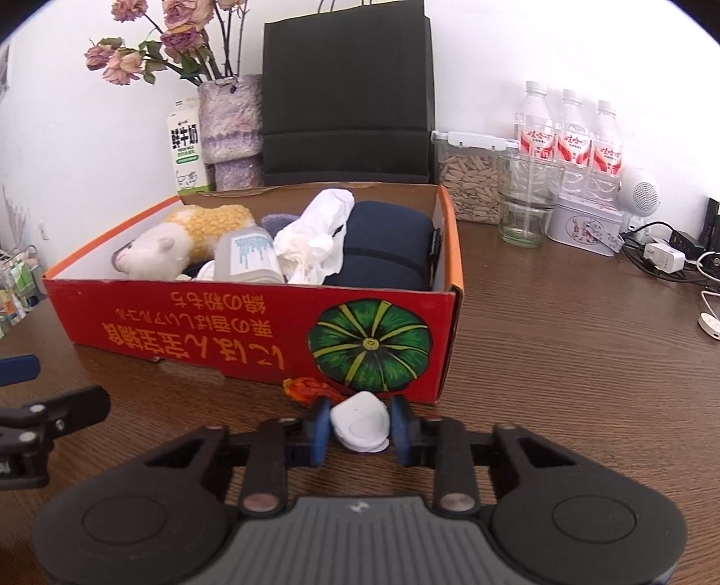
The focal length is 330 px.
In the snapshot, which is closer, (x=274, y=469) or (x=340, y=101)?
(x=274, y=469)

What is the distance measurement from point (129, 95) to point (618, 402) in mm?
1031

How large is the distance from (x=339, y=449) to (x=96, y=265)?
286 millimetres

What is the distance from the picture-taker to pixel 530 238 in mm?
357

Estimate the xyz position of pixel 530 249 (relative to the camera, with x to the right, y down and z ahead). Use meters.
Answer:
(0.203, -0.091, 0.359)

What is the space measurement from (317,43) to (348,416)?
0.481 metres

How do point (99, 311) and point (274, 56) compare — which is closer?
point (99, 311)

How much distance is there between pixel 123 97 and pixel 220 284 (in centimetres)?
86.6

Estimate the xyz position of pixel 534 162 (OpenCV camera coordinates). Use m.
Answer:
(0.188, -0.177, 0.299)

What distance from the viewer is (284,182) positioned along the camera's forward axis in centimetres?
47.2

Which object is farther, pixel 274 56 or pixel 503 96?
pixel 503 96

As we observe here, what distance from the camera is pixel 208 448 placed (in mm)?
72

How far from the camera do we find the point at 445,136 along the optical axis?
0.370 metres

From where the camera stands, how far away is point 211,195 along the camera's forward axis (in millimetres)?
357

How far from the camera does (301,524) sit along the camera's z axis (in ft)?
0.163

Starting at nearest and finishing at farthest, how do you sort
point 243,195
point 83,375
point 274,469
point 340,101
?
point 274,469, point 83,375, point 243,195, point 340,101

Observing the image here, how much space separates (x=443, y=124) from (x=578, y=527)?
1.815 ft

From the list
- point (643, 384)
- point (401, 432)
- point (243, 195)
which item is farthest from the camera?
point (243, 195)

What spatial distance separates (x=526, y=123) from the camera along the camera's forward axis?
0.374m

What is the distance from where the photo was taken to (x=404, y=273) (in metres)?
0.195

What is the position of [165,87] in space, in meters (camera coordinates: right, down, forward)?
(-0.436, -0.530, 0.505)

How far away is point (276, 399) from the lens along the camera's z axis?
18.1 cm

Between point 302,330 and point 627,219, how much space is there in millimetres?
540
